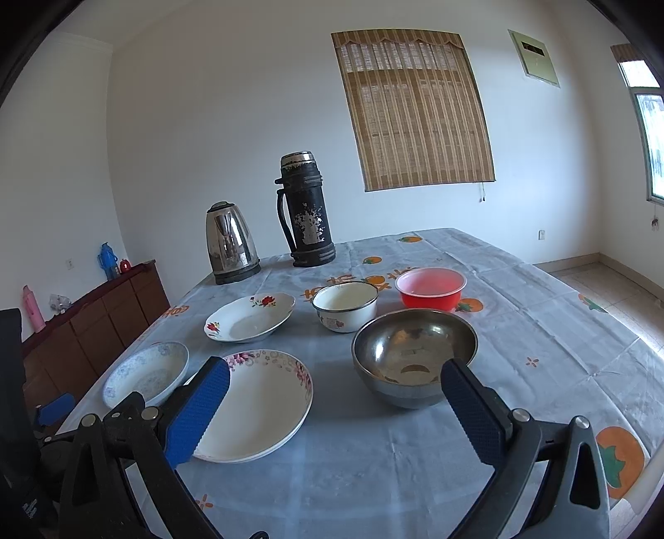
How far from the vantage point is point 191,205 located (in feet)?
6.373

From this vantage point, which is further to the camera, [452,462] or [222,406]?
[222,406]

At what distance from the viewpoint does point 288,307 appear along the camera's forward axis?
0.456 m

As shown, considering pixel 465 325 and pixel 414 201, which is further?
pixel 414 201

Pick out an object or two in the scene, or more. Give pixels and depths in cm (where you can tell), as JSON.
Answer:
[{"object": "enamel bowl", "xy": [345, 306]}, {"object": "steel bowl", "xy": [415, 352], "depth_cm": 27.3}]

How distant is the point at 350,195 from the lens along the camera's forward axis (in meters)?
1.901

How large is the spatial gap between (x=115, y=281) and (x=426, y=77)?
322.9cm

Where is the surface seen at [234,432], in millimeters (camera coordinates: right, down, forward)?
(-109, 160, 229)

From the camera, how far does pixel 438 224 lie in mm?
1954

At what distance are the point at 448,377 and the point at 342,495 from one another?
0.149 metres

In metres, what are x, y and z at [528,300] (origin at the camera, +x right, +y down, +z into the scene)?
(0.339, 0.026, 0.353)

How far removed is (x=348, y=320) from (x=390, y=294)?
0.148m

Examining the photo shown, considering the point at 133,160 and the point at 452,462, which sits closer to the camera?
the point at 452,462

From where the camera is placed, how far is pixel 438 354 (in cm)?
25.7

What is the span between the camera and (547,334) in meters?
0.265

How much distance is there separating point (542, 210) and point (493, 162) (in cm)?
75.1

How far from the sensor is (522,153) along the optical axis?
1.643 m

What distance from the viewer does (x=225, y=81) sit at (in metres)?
1.509
